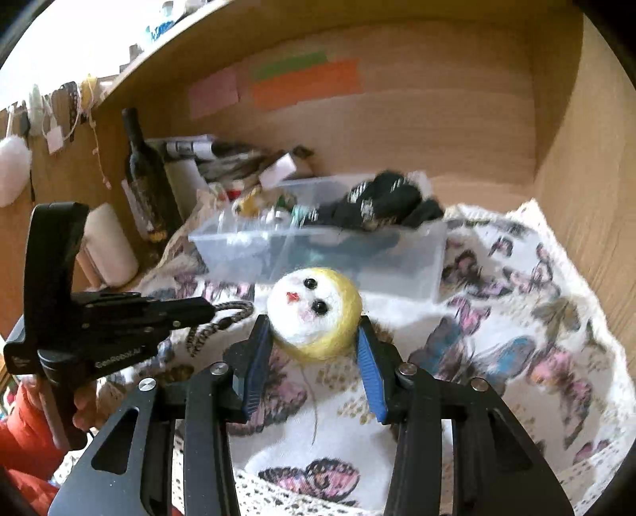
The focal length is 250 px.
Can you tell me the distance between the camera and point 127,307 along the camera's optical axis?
161mm

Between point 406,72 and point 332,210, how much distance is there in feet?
1.035

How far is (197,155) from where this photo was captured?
13.99 inches

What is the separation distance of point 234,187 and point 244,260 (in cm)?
21.0

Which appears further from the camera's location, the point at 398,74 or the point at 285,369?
the point at 398,74

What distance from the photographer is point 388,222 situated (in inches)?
6.55

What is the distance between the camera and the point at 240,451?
0.118 m

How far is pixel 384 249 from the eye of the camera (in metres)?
0.187

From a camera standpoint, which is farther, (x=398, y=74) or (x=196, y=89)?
(x=196, y=89)

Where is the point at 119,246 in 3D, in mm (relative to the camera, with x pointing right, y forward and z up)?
(-359, 348, 30)

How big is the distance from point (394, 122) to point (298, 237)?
29.6 cm

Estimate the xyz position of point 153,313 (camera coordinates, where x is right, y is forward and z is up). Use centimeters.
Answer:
(-12.2, 15.5, -3.8)

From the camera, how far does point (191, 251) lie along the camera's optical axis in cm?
36.8

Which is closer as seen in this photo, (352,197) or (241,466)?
(241,466)

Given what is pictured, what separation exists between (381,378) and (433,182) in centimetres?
40.5

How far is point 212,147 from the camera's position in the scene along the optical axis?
0.342 metres

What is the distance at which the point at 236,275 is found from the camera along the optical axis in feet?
0.867

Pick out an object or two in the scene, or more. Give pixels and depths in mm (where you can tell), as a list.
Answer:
- clear plastic bin [357,258]
- yellow-and-white fuzzy ball [314,308]: 109 mm
- black-and-white checked cloth [381,199]: 167 mm
- white roll [109,242]: 325 mm
- dark wine bottle [141,175]: 308 mm
